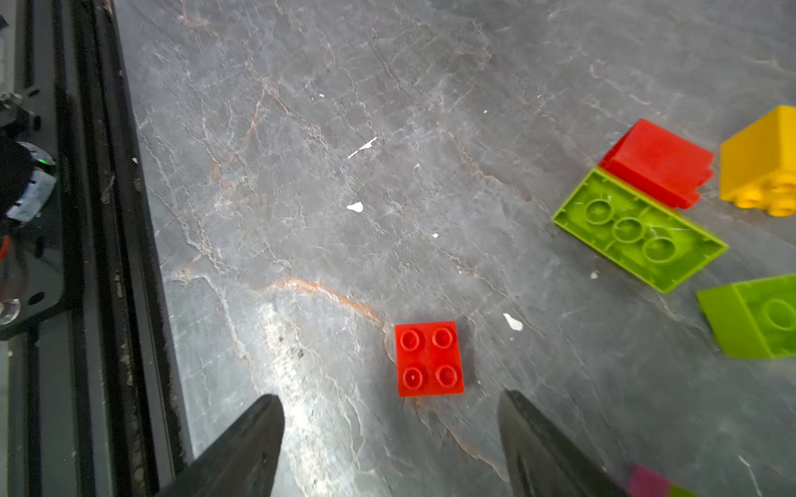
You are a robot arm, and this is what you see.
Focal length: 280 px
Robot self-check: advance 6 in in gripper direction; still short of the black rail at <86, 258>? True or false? false
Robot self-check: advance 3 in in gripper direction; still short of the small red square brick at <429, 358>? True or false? false
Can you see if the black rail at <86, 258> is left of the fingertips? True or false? true
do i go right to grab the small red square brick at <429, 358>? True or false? true
